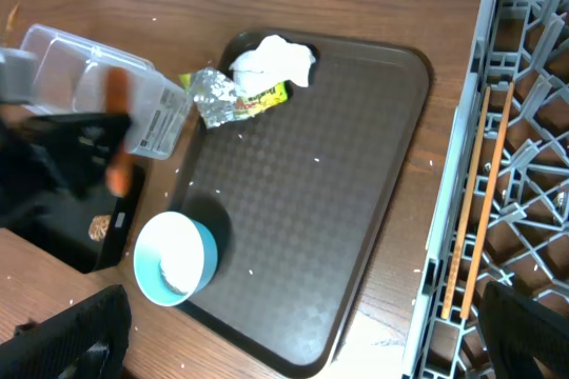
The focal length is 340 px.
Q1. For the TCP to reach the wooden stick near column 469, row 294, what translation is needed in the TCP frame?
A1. 1.7 in to the right; 0.3 in up; 0.0 in forward.

